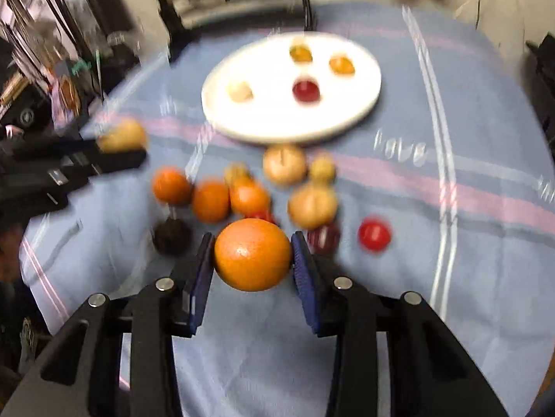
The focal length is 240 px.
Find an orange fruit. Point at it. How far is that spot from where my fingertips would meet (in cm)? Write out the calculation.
Where the fingertips would meet: pixel (256, 244), depth ≈ 12.9 cm
Orange fruit: pixel (252, 249), depth ≈ 10.2 cm
Ahead = object depth − fingertip depth = 10.2 − 12.9 = -2.7 cm
Right of the fingertips ≈ -0.2 cm
Down from the fingertips ≈ -0.5 cm
Total distance = √(ahead² + right² + down²) = √((-2.7)² + (-0.2)² + (-0.5)²) = 2.8 cm
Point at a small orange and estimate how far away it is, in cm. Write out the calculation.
Position in the image: (250, 198)
Edge pixels: (230, 200), (269, 194)
Apparent span = √((269 − 230)² + (200 − 194)²) = 39 px
Real span ≈ 3.8 cm
Depth = focal length × real span / apparent span = 240 × 3.8 / 39 = 23.4 cm
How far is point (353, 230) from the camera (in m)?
0.203
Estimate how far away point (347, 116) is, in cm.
23.5
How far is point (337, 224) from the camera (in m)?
0.195
